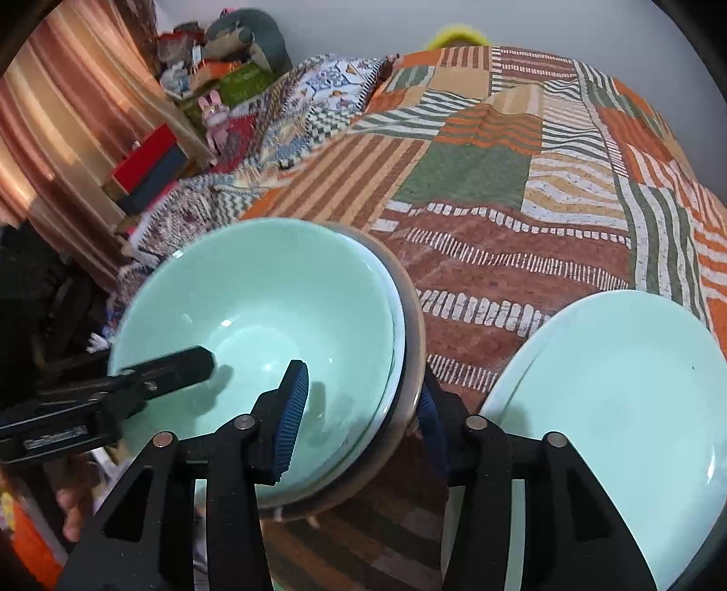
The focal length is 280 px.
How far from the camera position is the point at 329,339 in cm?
14.1

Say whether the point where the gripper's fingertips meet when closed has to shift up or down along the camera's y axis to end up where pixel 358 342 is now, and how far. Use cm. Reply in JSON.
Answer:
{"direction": "up", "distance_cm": 1.9}

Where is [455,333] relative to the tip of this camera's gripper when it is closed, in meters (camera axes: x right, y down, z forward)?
(0.052, -0.020, 0.012)

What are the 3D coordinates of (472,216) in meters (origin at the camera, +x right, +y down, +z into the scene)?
(0.081, -0.059, 0.176)

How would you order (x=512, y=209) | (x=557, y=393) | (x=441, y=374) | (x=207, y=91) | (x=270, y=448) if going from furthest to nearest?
(x=207, y=91) → (x=512, y=209) → (x=441, y=374) → (x=557, y=393) → (x=270, y=448)

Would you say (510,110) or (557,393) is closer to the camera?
(557,393)

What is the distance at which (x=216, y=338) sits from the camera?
0.518 feet

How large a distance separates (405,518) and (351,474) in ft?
0.14

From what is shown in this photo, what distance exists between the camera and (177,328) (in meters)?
0.14

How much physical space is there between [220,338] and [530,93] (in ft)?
1.77

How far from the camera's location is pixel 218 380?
148 millimetres

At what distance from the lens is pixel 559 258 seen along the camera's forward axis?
134 mm

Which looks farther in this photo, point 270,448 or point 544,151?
point 544,151

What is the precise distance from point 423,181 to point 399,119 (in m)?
0.15

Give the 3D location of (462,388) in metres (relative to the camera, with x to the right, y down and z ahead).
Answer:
(0.052, 0.042, 0.126)

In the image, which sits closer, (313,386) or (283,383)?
(283,383)

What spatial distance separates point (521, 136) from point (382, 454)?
0.31 m

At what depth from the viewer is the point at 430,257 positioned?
17.1 centimetres

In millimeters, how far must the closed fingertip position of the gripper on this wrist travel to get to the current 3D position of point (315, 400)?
24

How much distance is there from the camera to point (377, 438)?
0.290ft

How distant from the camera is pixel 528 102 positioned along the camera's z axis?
272 mm

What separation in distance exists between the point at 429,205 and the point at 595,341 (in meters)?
0.15

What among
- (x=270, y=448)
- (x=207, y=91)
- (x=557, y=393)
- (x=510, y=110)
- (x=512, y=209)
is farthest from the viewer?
(x=207, y=91)

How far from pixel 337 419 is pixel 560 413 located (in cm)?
9.8

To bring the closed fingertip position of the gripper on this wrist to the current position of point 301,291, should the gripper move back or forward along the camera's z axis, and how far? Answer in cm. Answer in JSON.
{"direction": "forward", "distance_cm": 2.2}

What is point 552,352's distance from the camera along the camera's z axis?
0.311ft

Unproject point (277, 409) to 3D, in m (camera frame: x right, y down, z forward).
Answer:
(-0.025, 0.035, 0.085)
